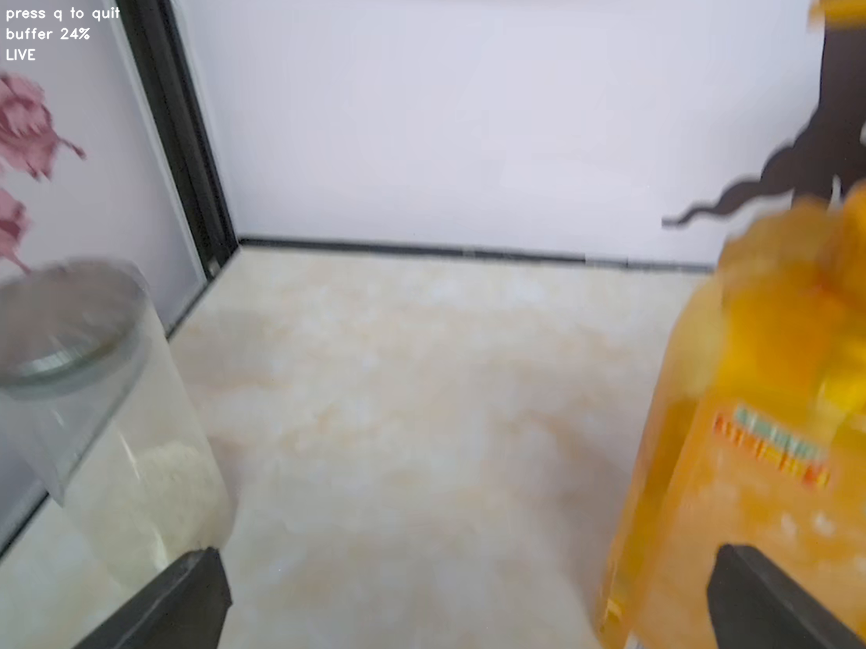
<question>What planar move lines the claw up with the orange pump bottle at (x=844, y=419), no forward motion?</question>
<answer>right by 9.3 cm / up by 0.3 cm</answer>
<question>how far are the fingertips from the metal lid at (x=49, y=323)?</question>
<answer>19.1 cm</answer>
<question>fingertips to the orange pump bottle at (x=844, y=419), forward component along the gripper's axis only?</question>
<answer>3.7 cm</answer>
